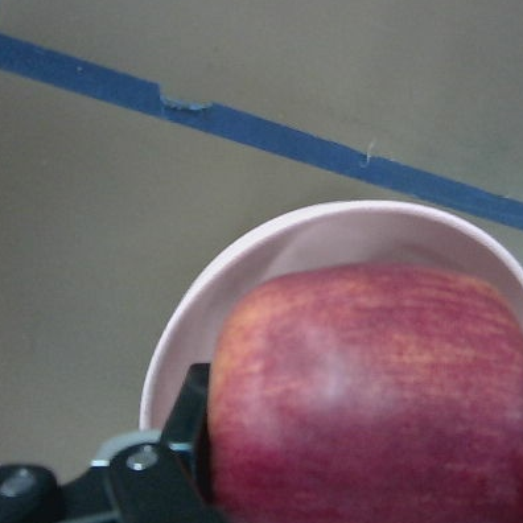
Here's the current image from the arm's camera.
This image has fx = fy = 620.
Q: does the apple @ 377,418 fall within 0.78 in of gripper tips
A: no
